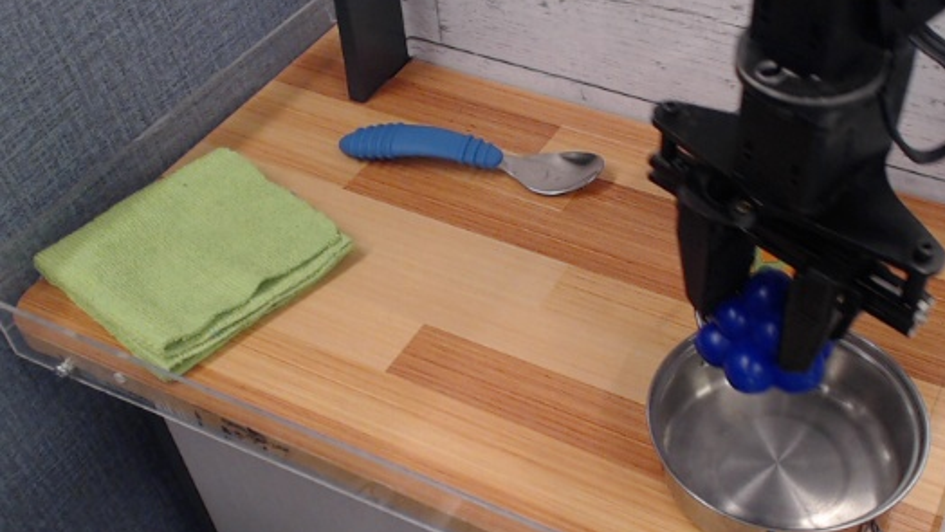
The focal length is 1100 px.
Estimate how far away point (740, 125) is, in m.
0.311
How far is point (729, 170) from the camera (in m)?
0.329
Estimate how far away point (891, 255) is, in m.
0.304
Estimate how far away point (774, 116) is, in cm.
29.9
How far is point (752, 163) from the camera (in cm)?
31.6
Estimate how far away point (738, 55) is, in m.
0.292
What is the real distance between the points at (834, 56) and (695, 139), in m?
0.071
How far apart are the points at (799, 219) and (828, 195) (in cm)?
1.1
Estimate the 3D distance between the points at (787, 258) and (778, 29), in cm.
8.2
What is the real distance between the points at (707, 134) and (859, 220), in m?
0.056
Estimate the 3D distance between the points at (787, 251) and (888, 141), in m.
0.044
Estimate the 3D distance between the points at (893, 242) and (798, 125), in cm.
4.4
